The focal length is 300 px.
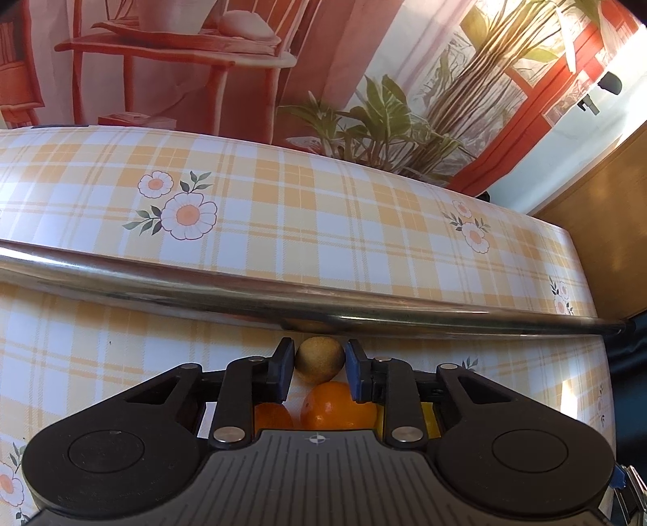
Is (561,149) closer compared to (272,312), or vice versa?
(272,312)

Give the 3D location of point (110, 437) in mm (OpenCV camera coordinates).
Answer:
(-48, 37, 49)

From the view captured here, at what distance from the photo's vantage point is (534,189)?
1.986ft

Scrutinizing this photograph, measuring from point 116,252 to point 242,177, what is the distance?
0.357 ft

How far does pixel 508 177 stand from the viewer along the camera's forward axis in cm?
63.7

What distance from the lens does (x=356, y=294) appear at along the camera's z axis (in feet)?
0.569

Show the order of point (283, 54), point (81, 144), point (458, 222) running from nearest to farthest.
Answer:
1. point (81, 144)
2. point (458, 222)
3. point (283, 54)

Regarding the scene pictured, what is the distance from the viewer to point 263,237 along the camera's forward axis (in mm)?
201

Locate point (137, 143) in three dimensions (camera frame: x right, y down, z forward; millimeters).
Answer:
(-150, -108, 202)

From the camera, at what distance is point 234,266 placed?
0.185 meters

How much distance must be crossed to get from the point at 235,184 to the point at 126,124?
18.94 inches

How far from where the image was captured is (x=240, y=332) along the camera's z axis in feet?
0.549

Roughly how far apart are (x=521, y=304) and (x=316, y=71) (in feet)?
1.489

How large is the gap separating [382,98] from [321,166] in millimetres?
312

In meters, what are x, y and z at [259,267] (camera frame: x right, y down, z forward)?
(-0.037, -0.004, 0.191)

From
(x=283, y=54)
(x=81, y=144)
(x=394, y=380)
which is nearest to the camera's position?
(x=394, y=380)

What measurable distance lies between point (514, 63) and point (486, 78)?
0.211 ft

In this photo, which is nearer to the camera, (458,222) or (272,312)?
(272,312)

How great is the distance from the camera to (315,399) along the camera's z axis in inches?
5.53

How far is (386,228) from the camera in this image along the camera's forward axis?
0.244 metres

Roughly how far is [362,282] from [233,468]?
0.174m

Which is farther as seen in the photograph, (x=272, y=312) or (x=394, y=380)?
(x=272, y=312)

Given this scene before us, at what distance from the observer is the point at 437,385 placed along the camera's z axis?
0.090m
